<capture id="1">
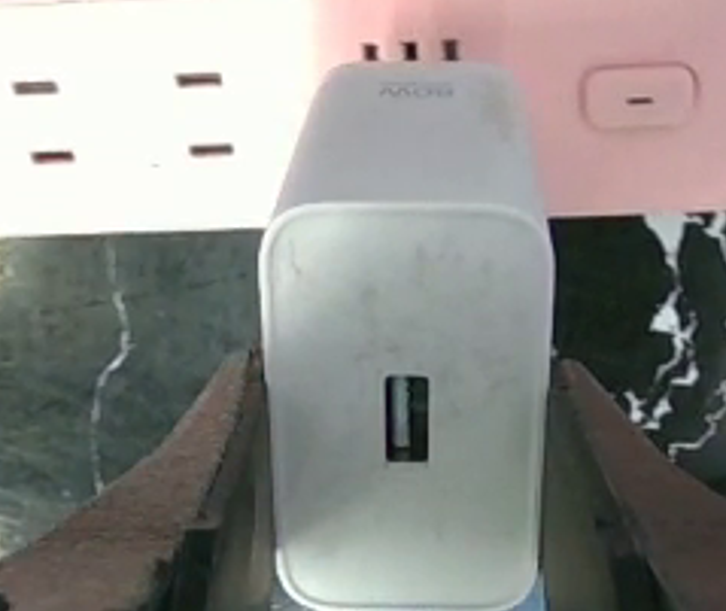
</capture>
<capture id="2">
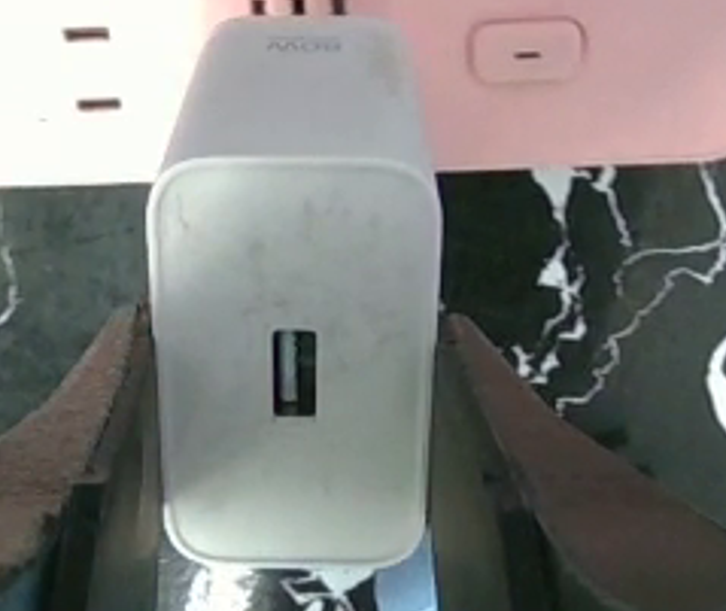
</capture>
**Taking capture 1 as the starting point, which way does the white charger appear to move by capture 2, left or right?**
Left

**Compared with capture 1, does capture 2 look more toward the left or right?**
Right

